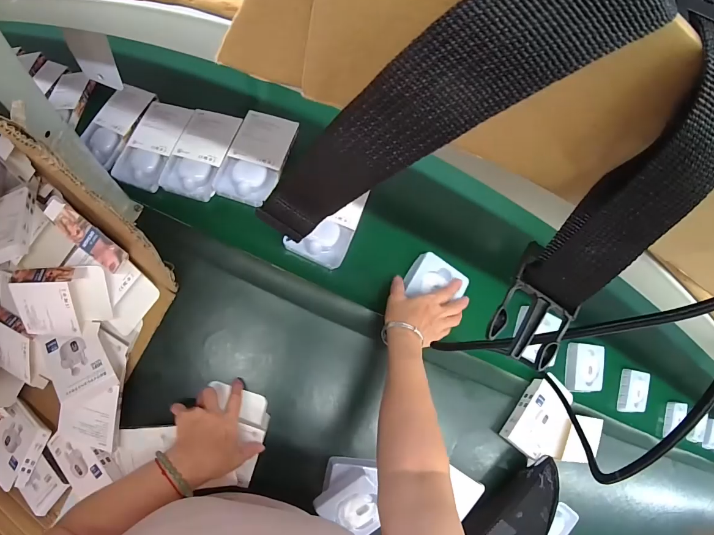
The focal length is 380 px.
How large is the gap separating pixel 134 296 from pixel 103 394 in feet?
0.463

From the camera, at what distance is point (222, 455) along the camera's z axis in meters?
0.367

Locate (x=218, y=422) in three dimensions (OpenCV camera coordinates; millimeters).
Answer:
(-165, 182, 398)

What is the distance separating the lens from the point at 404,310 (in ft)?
1.673

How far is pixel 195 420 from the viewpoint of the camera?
1.242 ft

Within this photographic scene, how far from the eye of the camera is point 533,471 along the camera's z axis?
51.8 centimetres

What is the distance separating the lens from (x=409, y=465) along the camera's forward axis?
0.324 metres

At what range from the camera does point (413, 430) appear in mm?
363

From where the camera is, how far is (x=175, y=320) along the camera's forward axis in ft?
1.652

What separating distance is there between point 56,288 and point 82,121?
0.370 m

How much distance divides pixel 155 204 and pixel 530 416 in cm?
69.3

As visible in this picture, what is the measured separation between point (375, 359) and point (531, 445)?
0.308m

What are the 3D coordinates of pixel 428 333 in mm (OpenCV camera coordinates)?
(98, 90, 508)

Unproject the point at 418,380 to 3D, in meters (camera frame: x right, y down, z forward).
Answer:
(0.071, 0.129, 0.416)

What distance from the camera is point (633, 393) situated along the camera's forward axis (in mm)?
606

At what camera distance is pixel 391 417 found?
0.387 meters

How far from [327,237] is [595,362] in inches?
21.49
